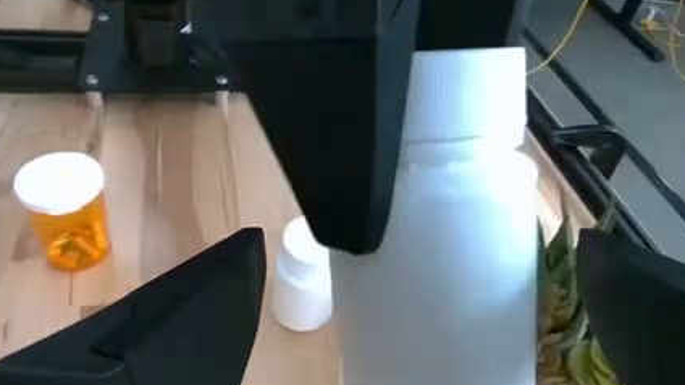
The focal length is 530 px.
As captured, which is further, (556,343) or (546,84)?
(546,84)

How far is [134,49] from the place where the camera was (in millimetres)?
464

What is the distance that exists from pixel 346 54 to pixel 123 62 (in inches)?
18.08

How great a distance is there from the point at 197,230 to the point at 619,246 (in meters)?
0.33

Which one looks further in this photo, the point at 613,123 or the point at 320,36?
the point at 613,123

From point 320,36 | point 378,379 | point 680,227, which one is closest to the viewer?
point 320,36

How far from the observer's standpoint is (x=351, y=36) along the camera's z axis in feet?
0.22

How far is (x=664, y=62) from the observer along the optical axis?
2648 millimetres

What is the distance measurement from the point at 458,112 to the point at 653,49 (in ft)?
10.34

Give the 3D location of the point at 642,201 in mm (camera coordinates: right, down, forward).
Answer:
(1092, 33, 1830)

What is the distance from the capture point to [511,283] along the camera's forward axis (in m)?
0.09

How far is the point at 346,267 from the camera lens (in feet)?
0.30

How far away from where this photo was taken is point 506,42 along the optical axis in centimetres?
10.9

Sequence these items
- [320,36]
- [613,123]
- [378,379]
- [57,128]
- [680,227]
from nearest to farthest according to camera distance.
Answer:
1. [320,36]
2. [378,379]
3. [57,128]
4. [680,227]
5. [613,123]

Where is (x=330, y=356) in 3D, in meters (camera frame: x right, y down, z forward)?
(-0.007, 0.101, 0.332)

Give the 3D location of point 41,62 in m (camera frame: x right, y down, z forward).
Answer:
(-0.259, -0.113, 0.461)

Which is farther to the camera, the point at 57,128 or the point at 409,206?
the point at 57,128

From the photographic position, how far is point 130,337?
6.6 cm

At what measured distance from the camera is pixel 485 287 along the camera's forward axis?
85 millimetres

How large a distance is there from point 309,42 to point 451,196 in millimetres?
31

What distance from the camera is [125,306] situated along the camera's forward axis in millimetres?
74

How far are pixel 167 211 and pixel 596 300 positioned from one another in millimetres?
345

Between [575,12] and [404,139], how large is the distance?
331.1cm
